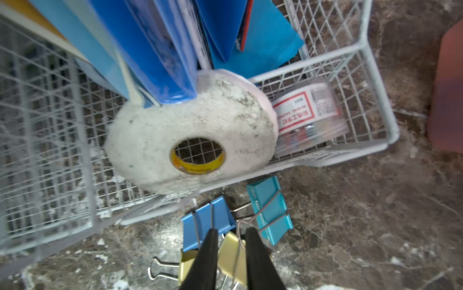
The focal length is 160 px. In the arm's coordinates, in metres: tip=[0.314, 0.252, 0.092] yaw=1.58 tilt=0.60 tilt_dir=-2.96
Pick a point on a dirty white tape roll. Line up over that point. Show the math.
Dirty white tape roll: pixel (155, 135)
Going straight down, the gripper lands at: (239, 206)
Offset right in the picture ≈ -0.049 m
Offset up in the picture ≈ 0.057 m
Picture right, in the arm's axes = (cos(yaw), sin(yaw)) = (cos(1.58), sin(1.58)) = (-0.009, 1.000)
Picture up, in the arm's axes = (-sin(yaw), cos(yaw)) = (-1.000, -0.009)
Move = offset right × picture right + offset up × picture up = -0.049 × (-0.009, 1.000) + 0.057 × (-1.000, -0.009) = (-0.057, -0.050) m
New position = tip + move = (0.314, 0.252) + (-0.057, -0.050) = (0.257, 0.202) m
Length of the move = √((-0.057)² + (-0.050)²) = 0.076 m
Lined up before the move (within 0.02 m)? 0.076 ≥ 0.02, so no
